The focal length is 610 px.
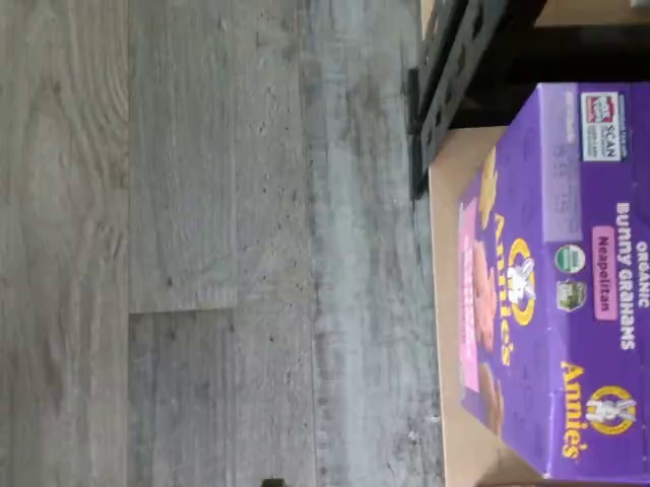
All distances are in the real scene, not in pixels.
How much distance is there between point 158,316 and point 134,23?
24.6 cm

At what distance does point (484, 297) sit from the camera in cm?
30.3

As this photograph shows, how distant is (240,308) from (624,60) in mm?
317

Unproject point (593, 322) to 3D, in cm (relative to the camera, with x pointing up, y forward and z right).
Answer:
(-2.3, 20.7, 8.7)

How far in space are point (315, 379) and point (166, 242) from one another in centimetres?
16.1

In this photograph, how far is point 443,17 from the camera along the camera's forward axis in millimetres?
346

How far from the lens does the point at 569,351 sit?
0.206 m

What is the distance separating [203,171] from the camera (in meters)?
0.498

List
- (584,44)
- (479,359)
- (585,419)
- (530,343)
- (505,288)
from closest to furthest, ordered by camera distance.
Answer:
1. (585,419)
2. (530,343)
3. (505,288)
4. (479,359)
5. (584,44)

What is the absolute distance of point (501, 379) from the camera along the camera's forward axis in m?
0.274

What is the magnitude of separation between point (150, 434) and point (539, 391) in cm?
33.7

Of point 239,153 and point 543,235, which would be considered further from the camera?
point 239,153

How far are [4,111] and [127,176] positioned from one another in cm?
11.7

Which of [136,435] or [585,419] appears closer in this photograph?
[585,419]

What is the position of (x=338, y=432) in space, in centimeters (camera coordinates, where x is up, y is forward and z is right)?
(-13.6, 46.7, 0.4)

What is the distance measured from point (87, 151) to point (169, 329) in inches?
6.33

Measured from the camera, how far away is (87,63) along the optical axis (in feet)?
1.682

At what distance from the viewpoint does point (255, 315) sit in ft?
1.576

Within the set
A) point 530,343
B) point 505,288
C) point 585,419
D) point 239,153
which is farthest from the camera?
point 239,153

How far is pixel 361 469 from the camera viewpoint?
46.3cm

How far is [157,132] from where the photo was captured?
1.653ft

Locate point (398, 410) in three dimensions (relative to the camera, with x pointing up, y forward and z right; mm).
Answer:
(-119, 470, 50)

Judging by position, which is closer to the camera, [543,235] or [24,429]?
[543,235]
